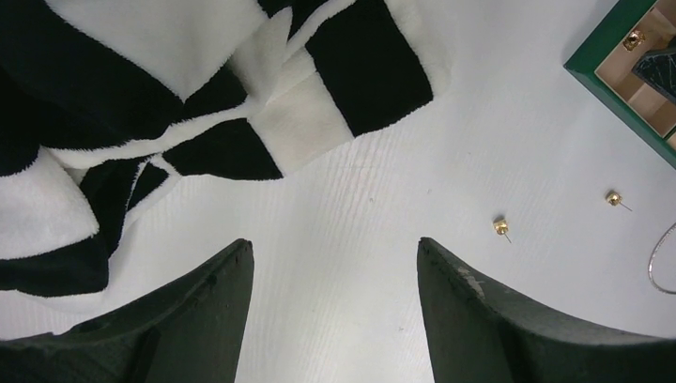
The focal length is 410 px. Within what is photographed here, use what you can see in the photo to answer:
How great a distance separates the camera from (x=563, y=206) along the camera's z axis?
0.320 m

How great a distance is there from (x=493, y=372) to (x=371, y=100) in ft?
0.625

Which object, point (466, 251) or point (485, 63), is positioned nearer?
point (485, 63)

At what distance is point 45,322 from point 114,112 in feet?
0.802

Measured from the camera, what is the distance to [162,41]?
146mm

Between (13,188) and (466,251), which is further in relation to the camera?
(466,251)

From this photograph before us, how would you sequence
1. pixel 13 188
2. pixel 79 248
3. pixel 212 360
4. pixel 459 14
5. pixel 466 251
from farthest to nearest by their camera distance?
pixel 466 251
pixel 459 14
pixel 79 248
pixel 13 188
pixel 212 360

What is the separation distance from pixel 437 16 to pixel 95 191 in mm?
216

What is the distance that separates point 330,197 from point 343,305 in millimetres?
105

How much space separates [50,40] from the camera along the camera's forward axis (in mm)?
136

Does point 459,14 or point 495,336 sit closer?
point 495,336

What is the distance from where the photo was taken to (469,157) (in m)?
0.288

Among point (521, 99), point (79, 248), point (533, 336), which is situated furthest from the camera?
point (521, 99)

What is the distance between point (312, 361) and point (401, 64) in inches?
10.63

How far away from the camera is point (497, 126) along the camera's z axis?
27.9cm

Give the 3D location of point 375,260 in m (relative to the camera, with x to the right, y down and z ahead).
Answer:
(0.029, 0.055, 0.320)

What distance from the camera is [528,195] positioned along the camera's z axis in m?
0.311

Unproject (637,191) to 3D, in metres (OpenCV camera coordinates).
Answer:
(0.241, 0.000, 0.324)

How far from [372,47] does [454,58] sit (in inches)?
2.29

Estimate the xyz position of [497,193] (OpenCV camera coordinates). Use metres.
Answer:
(0.120, 0.002, 0.306)

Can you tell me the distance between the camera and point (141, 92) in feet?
0.488

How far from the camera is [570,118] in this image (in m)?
0.285

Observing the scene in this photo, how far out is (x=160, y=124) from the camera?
6.19 inches
